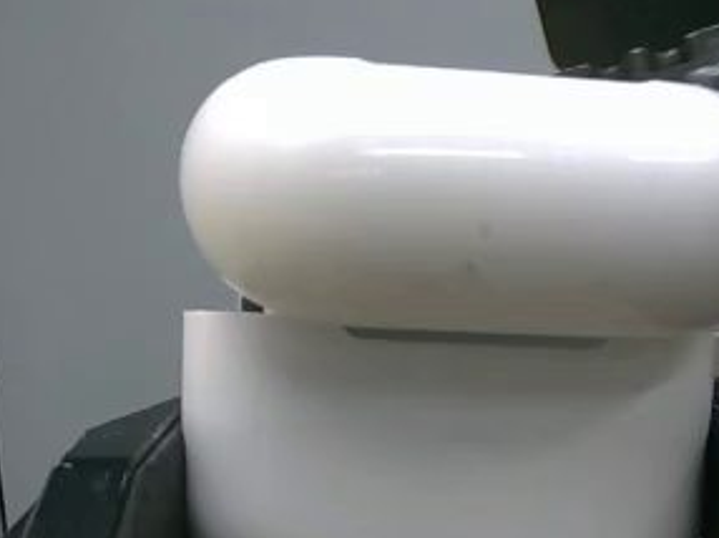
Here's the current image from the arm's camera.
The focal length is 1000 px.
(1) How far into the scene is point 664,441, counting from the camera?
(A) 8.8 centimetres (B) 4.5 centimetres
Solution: (A)
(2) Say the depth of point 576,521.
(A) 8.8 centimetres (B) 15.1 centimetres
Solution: (A)
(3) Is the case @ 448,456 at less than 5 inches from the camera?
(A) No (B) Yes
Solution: (B)
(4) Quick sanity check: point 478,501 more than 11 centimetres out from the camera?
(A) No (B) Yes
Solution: (A)
